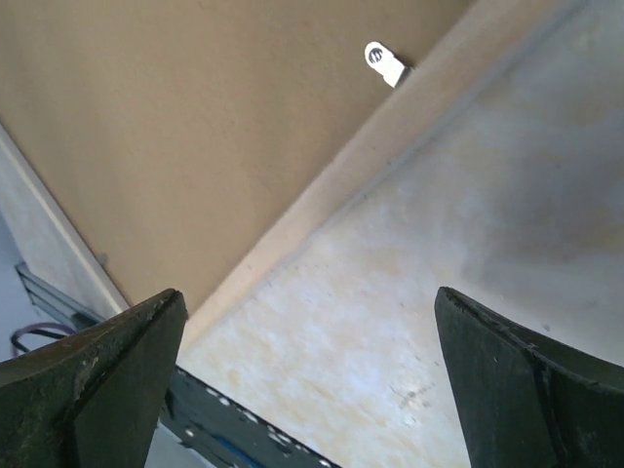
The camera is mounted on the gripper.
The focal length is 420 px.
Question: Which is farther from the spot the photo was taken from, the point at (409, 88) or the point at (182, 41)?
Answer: Probably the point at (182, 41).

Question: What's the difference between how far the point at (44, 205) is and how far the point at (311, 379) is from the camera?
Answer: I'd say 178 mm.

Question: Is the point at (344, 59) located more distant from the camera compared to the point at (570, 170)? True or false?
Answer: True

